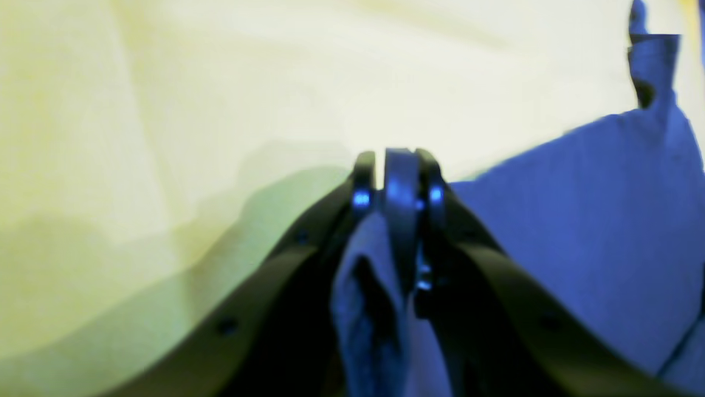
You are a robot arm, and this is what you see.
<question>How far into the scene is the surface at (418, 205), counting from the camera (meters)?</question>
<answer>0.103 m</answer>
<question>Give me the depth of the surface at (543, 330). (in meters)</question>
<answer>0.063 m</answer>
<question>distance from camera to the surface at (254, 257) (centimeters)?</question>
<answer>14.6 cm</answer>
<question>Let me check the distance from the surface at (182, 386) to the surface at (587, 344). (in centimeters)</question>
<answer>6.0 cm</answer>
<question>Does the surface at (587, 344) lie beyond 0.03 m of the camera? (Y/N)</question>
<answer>Y</answer>
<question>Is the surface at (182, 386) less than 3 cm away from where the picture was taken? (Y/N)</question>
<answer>N</answer>
